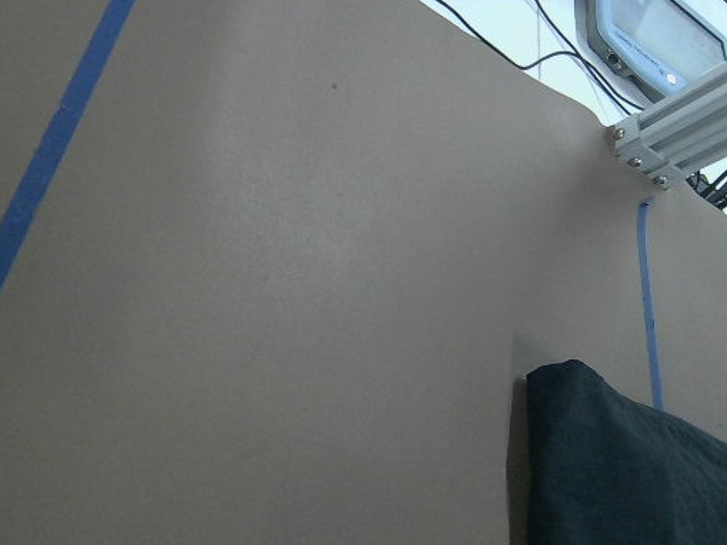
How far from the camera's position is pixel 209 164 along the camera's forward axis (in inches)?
12.23

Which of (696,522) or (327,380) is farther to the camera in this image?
(696,522)

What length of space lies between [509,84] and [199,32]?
24.3 centimetres

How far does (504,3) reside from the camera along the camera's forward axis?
0.737 m

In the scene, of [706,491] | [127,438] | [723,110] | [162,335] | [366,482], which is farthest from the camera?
[723,110]

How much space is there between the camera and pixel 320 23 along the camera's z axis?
39.1cm

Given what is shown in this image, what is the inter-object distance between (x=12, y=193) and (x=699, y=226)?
53.4 cm

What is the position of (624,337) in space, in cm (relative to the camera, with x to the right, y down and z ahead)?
(17.6, 4.4, 45.7)

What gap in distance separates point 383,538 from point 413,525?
1.8cm

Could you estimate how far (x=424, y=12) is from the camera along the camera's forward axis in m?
0.456

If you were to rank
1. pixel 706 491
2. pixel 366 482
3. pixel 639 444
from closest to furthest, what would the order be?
pixel 366 482
pixel 639 444
pixel 706 491

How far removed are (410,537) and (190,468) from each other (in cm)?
11.0

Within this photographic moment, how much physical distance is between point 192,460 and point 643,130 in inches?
16.52

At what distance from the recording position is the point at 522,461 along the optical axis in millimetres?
363

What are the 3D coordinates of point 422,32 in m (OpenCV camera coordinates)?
(0.040, -0.163, 0.446)

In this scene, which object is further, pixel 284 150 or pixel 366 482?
pixel 284 150

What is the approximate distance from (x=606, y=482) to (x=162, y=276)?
252 millimetres

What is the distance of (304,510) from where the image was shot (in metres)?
0.280

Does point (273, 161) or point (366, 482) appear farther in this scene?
point (273, 161)

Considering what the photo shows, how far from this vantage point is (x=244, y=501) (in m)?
0.267

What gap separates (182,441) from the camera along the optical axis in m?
0.260

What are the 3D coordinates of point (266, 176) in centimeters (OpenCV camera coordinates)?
(-4.8, -4.8, 32.8)

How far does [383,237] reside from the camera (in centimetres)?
36.0
